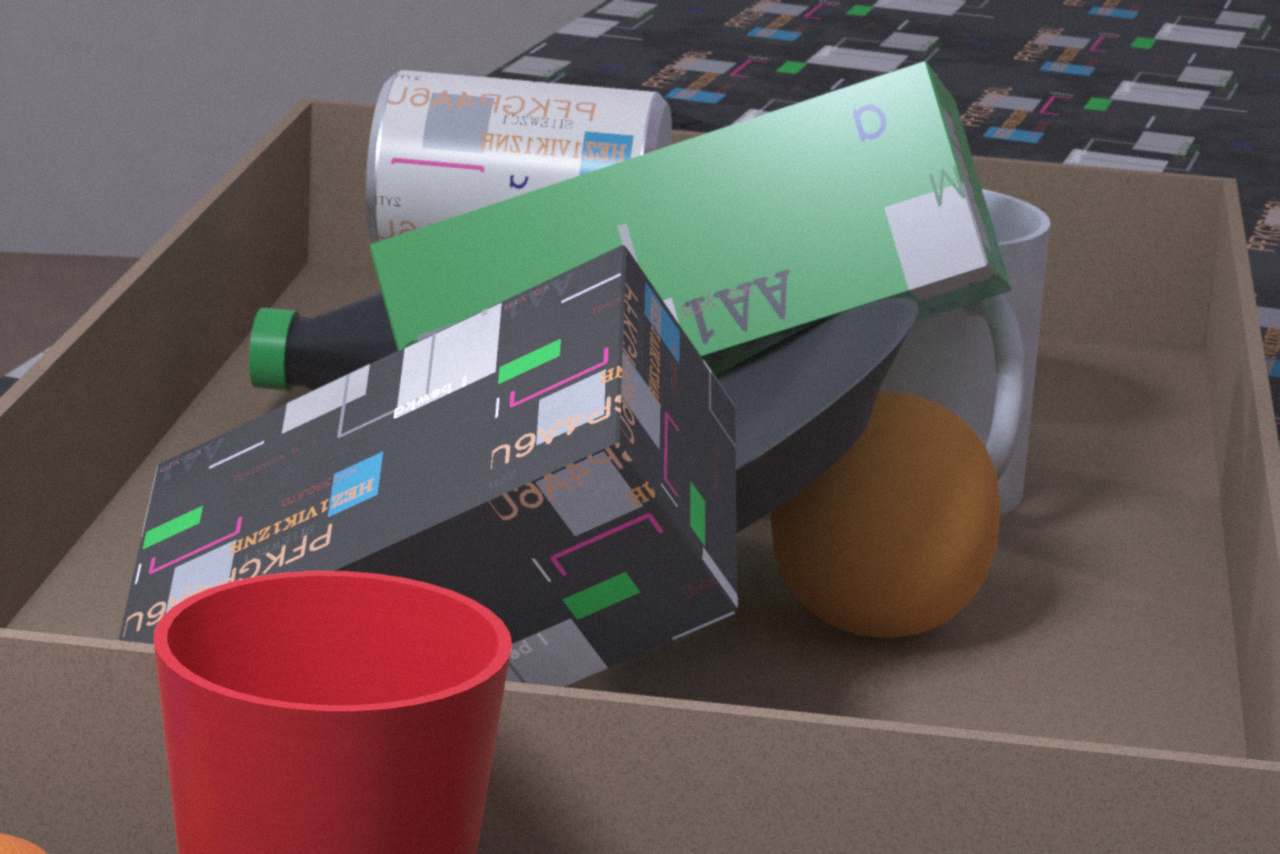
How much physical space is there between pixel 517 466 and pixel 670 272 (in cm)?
23.8

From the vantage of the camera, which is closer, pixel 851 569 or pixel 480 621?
pixel 480 621

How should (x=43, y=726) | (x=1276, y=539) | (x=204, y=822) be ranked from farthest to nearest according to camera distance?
(x=1276, y=539), (x=43, y=726), (x=204, y=822)

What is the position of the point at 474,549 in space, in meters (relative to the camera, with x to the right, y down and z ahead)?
(-0.043, 0.032, 0.860)

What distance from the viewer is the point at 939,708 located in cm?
102.1

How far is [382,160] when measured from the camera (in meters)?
1.26

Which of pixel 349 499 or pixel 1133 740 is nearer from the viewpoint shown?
pixel 349 499

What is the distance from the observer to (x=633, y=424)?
0.85 m

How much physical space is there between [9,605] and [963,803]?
13.90 inches

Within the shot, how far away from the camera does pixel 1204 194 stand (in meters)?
1.38

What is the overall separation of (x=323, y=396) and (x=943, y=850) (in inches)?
8.99

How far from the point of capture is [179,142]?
11.531 ft

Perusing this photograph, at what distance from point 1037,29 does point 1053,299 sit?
0.64 m

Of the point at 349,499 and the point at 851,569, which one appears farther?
the point at 851,569

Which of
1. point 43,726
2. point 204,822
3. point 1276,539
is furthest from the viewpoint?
point 1276,539

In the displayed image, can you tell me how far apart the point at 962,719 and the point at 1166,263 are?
0.43 meters

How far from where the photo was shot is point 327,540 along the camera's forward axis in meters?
0.88

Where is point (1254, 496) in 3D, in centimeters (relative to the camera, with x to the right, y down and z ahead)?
(19.9, 2.2, 106.4)

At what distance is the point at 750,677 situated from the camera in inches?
40.79

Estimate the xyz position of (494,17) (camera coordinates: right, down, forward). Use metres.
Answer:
(-0.154, -0.434, 3.485)

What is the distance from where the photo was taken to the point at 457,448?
878 mm

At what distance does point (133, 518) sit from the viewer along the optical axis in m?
1.14

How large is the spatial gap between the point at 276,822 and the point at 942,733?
17.9 cm
